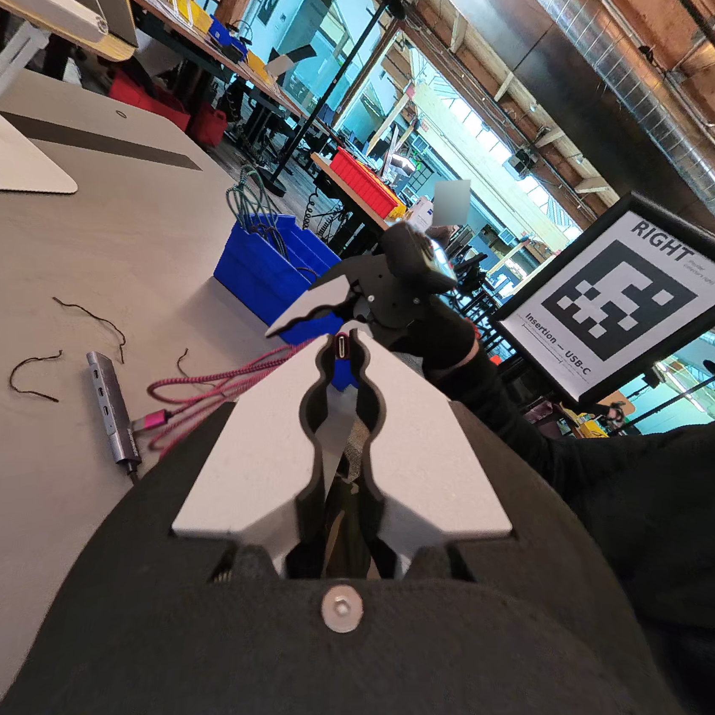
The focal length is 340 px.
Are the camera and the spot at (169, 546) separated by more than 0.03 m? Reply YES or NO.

YES

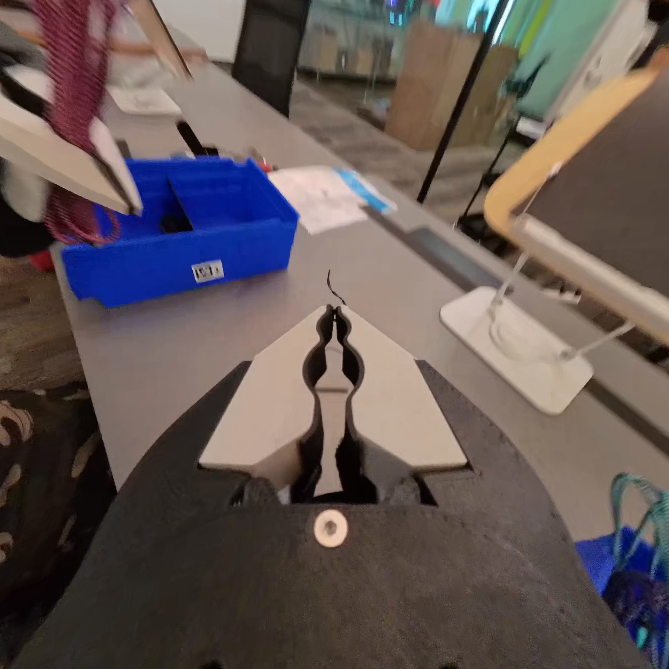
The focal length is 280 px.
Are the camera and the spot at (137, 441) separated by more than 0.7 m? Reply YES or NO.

NO

